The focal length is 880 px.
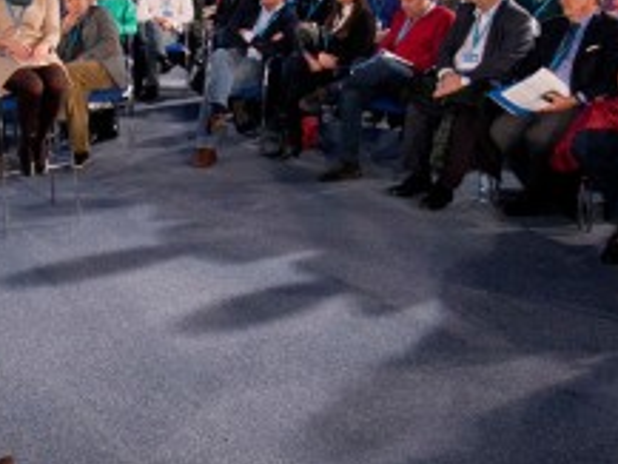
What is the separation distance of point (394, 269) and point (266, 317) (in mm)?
784

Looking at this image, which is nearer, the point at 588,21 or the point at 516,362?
the point at 516,362

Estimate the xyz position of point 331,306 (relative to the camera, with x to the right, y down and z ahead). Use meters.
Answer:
(0.08, 0.30, 3.73)

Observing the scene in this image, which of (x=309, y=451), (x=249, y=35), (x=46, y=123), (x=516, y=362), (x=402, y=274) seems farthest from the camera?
(x=249, y=35)

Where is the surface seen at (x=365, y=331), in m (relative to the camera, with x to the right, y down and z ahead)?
(0.20, 0.37, 3.50)

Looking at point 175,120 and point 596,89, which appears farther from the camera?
point 175,120

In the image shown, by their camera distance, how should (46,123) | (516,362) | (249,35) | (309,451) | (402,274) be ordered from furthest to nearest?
(249,35)
(46,123)
(402,274)
(516,362)
(309,451)

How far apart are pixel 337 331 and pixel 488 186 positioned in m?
2.11

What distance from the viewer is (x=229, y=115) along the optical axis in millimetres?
6685

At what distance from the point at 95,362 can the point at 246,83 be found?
138 inches

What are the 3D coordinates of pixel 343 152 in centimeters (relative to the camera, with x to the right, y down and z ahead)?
(20, -51, 564)

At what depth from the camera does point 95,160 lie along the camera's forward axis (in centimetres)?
608

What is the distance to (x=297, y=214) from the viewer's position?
4.91 meters

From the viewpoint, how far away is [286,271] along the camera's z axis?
13.4ft

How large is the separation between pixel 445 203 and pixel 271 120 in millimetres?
1872

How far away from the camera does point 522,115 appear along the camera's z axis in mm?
4801

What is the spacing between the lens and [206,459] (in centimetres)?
265

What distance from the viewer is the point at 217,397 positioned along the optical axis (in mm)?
3003

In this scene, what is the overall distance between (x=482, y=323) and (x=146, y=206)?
224 centimetres

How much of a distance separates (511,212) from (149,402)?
2.57 metres

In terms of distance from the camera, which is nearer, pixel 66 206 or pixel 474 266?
pixel 474 266

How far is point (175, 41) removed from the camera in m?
8.67

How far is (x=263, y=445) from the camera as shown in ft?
8.94
